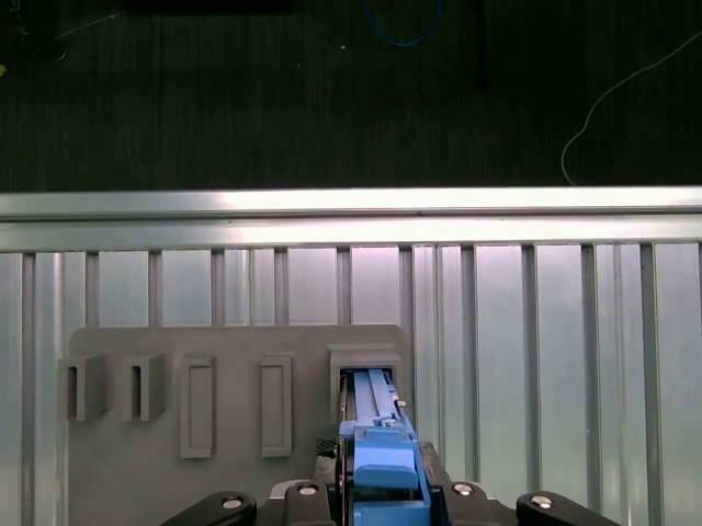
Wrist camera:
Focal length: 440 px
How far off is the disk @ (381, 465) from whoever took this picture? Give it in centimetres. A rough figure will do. 12 cm
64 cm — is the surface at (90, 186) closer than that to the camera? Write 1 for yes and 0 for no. 0
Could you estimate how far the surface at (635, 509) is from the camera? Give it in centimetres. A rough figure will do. 28 cm
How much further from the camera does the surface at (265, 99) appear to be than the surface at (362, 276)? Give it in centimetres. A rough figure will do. 84 cm
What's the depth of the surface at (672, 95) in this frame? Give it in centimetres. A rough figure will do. 116 cm
